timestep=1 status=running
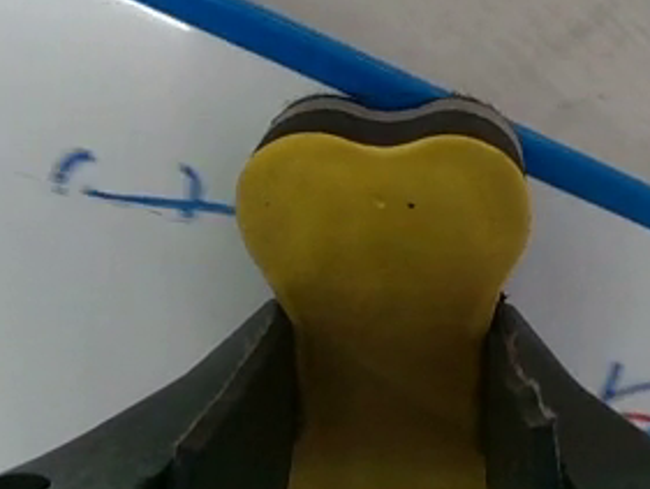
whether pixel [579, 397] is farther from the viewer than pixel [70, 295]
Nope.
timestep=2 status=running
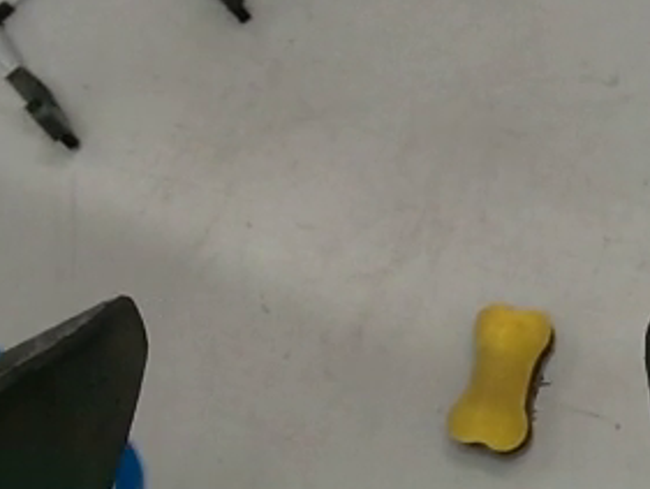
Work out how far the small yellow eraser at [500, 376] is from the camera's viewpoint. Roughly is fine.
Its depth is about 44 centimetres.
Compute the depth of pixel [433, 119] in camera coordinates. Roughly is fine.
The camera is 54 centimetres from pixel [433, 119].
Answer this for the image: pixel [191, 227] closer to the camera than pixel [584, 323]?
Nope.
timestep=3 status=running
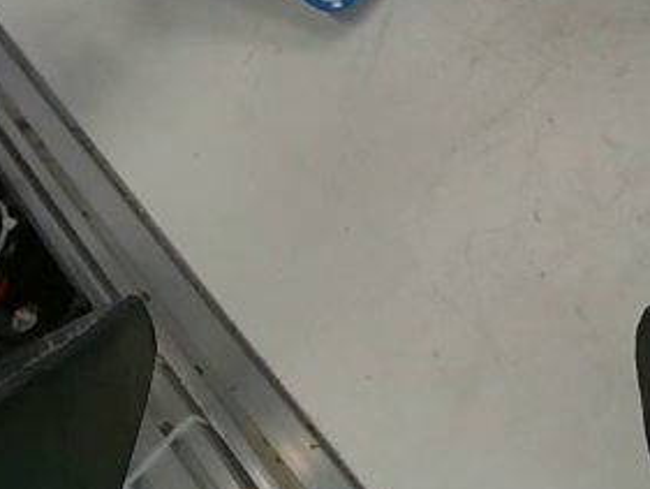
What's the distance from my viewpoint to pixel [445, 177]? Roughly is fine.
About 49 centimetres from the camera.
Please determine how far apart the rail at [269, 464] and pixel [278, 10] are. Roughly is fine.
31 centimetres
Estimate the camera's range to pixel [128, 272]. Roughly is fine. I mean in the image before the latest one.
Pixel [128, 272] sits about 58 centimetres away.
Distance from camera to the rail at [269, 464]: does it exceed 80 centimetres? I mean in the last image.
Nope.
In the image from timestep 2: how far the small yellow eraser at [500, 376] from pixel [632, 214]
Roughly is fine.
Roughly 11 centimetres in a straight line.
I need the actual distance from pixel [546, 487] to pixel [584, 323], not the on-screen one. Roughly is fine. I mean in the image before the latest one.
8 centimetres
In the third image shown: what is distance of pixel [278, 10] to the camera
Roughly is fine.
Around 62 centimetres.
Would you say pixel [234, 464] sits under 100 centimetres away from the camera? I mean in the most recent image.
Yep.
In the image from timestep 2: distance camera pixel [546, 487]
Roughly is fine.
43 centimetres.
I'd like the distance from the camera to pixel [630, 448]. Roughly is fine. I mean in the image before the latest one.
Close to 42 centimetres.
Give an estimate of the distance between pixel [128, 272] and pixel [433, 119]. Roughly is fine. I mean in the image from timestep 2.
That's roughly 21 centimetres.
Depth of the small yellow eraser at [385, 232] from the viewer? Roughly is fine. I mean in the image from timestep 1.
12 centimetres.
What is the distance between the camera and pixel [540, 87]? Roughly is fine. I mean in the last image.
The camera is 49 centimetres from pixel [540, 87].
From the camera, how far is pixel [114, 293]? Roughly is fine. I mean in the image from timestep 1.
The camera is 15 centimetres from pixel [114, 293].
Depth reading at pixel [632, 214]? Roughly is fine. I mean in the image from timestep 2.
47 centimetres or so.
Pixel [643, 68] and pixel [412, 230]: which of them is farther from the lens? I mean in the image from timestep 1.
That would be pixel [643, 68].
